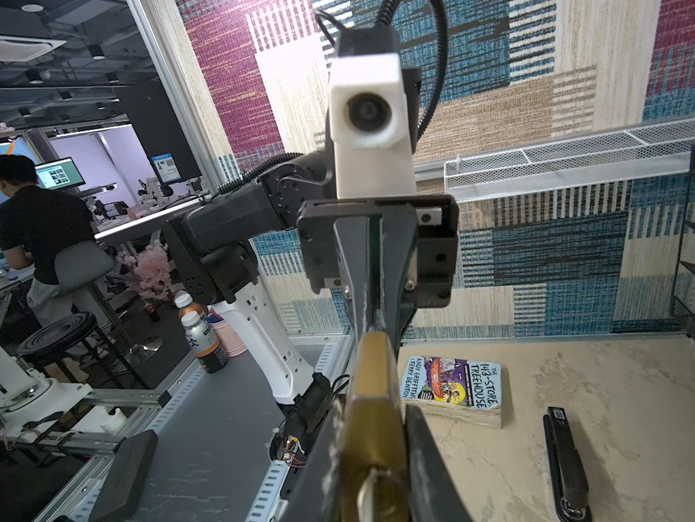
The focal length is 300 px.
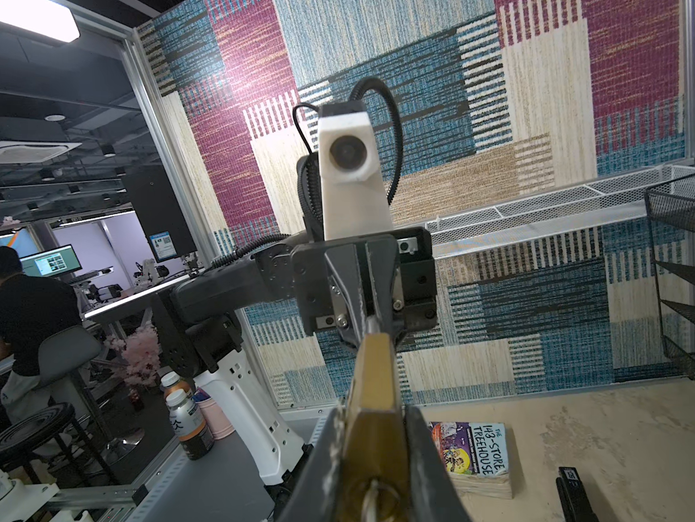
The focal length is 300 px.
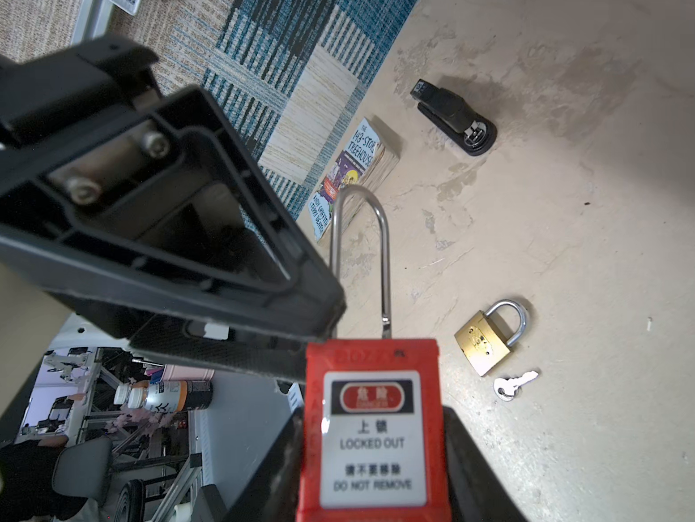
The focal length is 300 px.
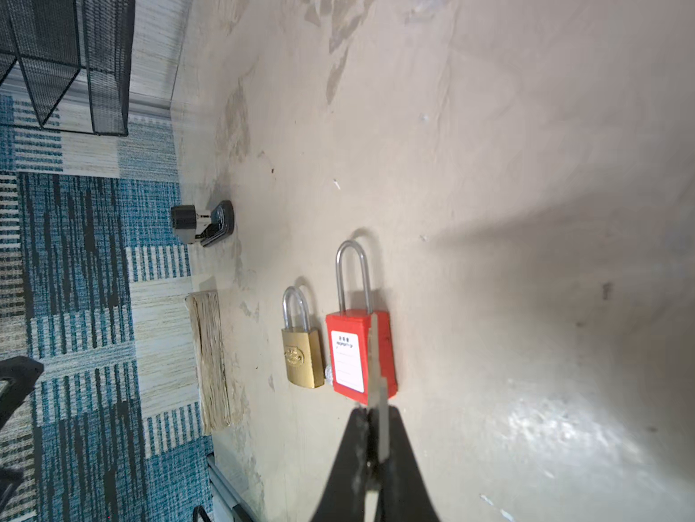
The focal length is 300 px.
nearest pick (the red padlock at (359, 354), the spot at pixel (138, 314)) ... red padlock at (359, 354)
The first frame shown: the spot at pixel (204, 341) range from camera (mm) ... 835
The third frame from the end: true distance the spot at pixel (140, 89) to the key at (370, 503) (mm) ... 893
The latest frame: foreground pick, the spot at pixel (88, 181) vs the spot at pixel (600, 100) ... spot at pixel (600, 100)
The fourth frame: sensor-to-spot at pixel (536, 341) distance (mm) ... 108
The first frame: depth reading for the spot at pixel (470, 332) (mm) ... 765
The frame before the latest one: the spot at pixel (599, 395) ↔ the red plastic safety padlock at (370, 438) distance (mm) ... 246
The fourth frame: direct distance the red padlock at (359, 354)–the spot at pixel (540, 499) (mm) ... 95
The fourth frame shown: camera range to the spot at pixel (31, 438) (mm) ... 557
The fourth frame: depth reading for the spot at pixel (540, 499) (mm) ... 112
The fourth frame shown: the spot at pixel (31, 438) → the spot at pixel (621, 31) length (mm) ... 838
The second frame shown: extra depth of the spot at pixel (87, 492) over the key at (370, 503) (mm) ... 742
